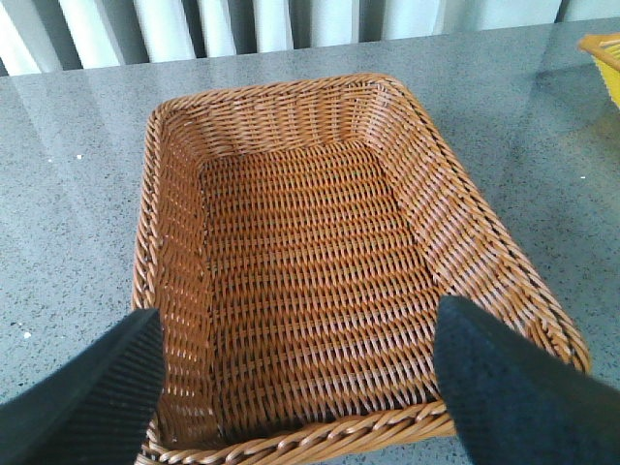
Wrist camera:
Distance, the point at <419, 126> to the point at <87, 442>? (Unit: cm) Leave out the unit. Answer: 37.3
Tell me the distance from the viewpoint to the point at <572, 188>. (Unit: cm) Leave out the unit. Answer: 44.4
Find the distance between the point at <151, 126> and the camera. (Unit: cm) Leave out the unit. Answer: 41.2
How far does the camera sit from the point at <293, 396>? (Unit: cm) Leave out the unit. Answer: 29.0
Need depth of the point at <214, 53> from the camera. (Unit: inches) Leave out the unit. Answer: 25.6
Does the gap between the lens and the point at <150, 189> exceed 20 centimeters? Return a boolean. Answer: true
